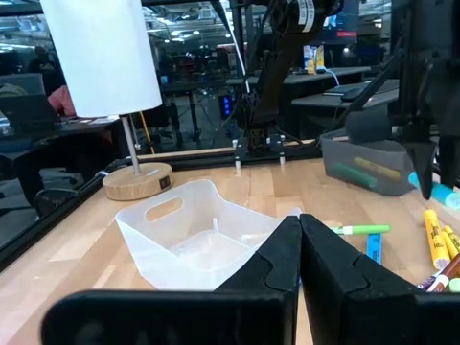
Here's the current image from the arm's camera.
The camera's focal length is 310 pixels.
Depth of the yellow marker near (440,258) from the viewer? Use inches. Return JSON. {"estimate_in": 14.2}
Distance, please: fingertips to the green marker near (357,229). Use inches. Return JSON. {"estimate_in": 12.9}
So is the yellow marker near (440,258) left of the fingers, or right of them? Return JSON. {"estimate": "right"}
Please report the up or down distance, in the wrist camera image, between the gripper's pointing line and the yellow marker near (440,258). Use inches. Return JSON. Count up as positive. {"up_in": -6.3}
